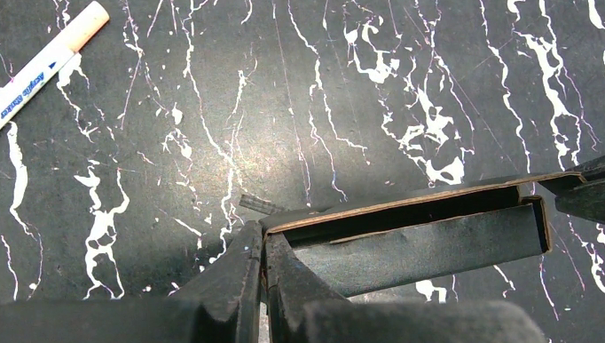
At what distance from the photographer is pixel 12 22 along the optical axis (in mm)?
207

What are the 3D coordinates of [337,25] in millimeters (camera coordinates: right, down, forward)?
(22, -95, 257)

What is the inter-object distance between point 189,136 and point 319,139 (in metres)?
0.080

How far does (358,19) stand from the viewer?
0.261 metres

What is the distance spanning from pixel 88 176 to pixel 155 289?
0.245 ft

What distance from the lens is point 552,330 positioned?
26.9 centimetres

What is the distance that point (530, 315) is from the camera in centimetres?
26.6

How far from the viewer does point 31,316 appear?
0.098 ft

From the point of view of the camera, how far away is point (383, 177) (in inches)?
9.89

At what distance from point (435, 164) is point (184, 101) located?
166 millimetres

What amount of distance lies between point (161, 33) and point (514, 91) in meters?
0.242

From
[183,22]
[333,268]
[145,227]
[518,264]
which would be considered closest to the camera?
[333,268]

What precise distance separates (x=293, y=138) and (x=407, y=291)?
0.121 meters

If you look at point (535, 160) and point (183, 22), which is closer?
point (183, 22)

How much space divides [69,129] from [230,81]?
0.318 ft

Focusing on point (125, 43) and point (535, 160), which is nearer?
point (125, 43)

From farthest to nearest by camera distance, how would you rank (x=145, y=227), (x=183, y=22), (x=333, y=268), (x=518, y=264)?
(x=518, y=264) → (x=183, y=22) → (x=145, y=227) → (x=333, y=268)

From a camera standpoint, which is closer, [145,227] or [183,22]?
[145,227]

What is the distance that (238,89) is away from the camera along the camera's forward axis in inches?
9.25

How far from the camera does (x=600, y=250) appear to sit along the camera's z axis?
11.24 inches

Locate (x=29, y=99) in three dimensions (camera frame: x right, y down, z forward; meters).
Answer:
(-0.154, -0.041, 0.204)

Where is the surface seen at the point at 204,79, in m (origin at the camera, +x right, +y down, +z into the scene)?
(-0.060, -0.056, 0.231)

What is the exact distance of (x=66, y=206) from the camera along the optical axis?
20.2 centimetres
